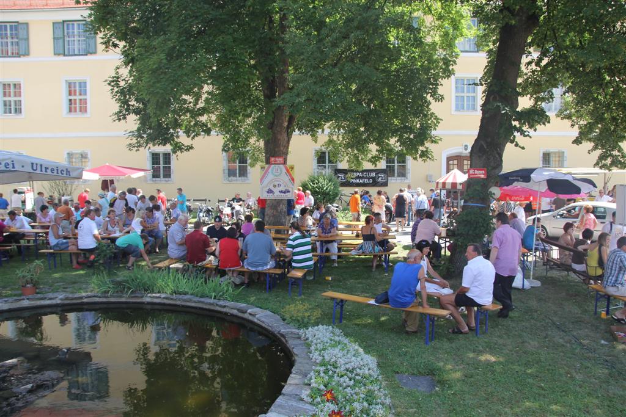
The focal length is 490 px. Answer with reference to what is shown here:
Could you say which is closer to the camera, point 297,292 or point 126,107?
point 297,292

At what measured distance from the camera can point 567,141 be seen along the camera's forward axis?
982 inches

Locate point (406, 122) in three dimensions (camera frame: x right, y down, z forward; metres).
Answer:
(2.21, -2.03, 11.62)

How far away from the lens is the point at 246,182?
991 inches

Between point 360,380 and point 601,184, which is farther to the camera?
point 601,184

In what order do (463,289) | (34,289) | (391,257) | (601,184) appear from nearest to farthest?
(463,289), (34,289), (391,257), (601,184)

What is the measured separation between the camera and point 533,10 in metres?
9.06

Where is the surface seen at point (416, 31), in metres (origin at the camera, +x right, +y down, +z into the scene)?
(2.30, -3.95, 10.99)

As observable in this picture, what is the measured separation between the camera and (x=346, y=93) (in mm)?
9578

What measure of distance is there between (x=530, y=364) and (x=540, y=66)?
807 centimetres

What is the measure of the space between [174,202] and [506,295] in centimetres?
1354

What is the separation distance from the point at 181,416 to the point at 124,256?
326 inches

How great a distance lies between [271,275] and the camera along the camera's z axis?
32.4 feet

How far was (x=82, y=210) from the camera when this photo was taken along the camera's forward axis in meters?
13.6

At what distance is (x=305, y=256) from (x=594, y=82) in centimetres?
729

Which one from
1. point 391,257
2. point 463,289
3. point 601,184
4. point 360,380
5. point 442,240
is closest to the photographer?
point 360,380

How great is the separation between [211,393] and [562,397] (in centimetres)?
373

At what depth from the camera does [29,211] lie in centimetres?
2127

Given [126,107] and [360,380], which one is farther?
[126,107]

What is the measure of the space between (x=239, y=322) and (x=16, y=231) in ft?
26.4

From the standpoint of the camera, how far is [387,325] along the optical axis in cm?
731

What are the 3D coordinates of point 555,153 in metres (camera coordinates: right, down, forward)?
(12.34, -2.80, 25.09)

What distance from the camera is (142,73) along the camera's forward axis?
9.80m
